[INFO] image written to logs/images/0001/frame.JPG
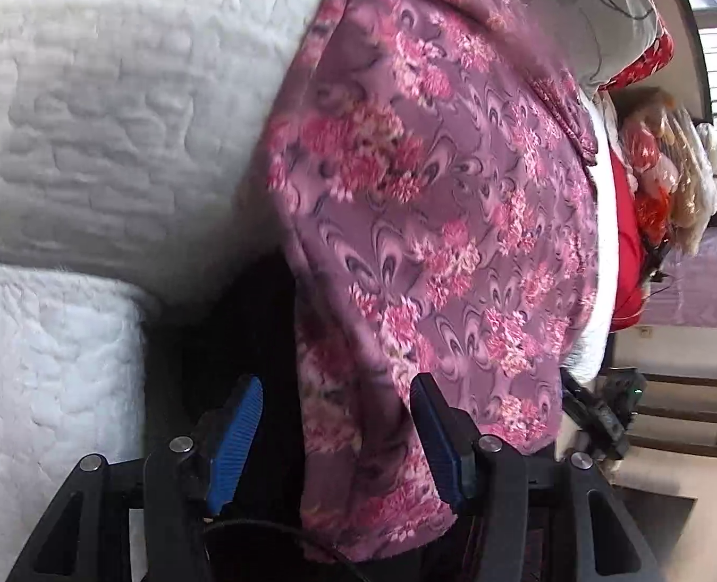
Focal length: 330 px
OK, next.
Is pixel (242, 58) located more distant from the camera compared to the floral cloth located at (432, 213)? no
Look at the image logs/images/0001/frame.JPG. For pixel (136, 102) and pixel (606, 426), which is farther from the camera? That would be pixel (606, 426).
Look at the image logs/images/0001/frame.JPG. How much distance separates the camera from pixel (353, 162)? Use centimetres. Roughly 14.2 centimetres from the viewpoint.
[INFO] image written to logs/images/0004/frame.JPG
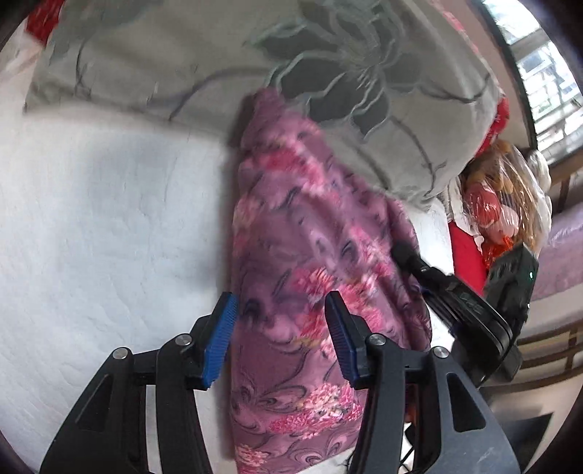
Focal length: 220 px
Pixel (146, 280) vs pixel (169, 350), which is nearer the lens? Closer: pixel (169, 350)
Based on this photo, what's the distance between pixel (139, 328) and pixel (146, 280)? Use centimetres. roughly 3.5 centimetres
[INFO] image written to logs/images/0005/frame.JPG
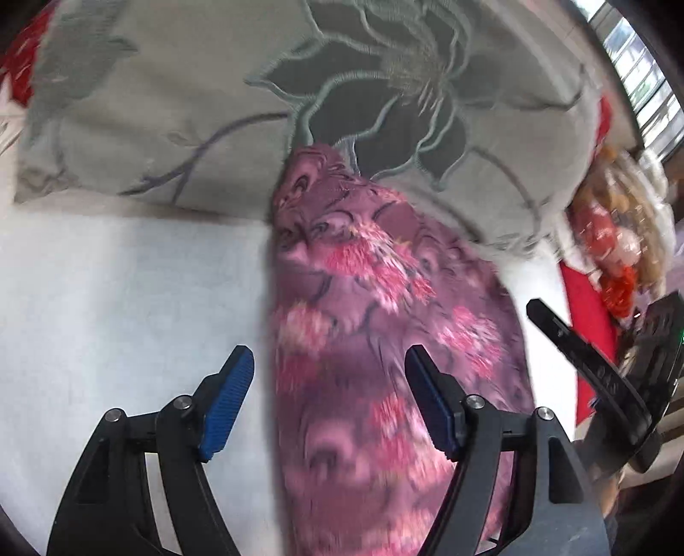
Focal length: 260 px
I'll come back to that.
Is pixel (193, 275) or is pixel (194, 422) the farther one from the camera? I'd go with pixel (193, 275).
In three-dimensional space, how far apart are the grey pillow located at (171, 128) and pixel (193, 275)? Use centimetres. About 10.0 centimetres apart.
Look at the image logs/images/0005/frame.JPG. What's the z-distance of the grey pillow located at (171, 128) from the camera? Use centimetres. About 12.7 centimetres.
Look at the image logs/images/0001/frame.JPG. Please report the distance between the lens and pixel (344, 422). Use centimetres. Somewhere near 12.9 centimetres.
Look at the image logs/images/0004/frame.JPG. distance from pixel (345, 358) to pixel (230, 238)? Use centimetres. Approximately 13.1 centimetres.
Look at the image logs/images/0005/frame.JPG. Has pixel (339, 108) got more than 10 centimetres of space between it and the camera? yes
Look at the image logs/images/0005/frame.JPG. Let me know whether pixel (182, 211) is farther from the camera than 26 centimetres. no
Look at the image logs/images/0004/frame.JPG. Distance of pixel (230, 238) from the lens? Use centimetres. Roughly 17.8 centimetres.
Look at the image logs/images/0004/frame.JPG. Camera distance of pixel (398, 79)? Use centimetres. It's about 17.2 centimetres away.
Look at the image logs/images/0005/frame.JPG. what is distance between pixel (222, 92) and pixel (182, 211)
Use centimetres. 8.9 centimetres or so.
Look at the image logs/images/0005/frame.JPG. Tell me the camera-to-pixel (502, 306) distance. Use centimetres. I'd estimate 20.6 centimetres.
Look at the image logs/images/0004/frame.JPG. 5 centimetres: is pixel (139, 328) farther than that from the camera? yes
